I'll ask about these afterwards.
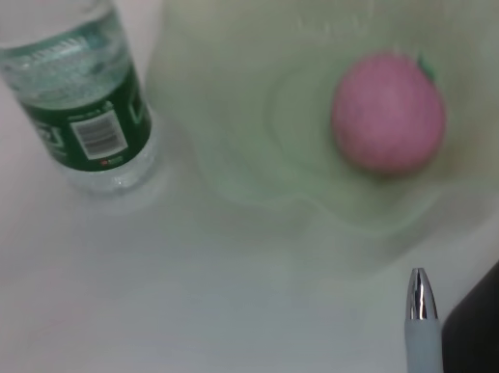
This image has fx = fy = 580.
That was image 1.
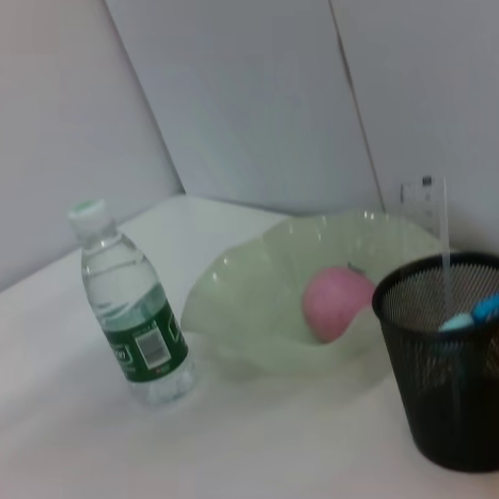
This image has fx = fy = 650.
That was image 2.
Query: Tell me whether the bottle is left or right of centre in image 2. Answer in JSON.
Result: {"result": "left"}
